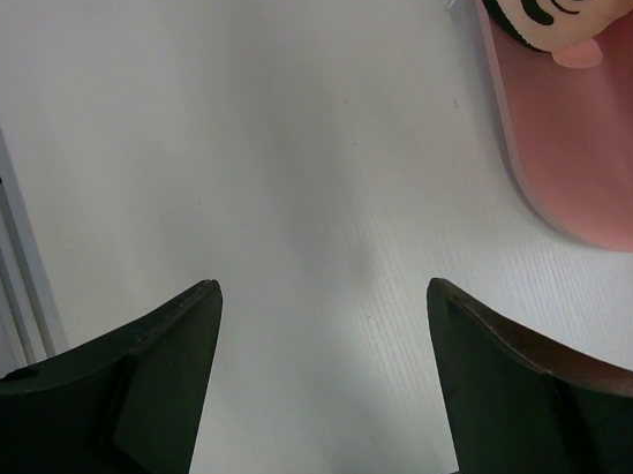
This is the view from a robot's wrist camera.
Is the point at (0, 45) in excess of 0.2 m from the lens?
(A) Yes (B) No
(A) Yes
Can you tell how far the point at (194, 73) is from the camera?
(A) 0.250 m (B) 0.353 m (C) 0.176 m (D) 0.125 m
(B) 0.353 m
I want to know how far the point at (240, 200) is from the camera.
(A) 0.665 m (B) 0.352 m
(B) 0.352 m
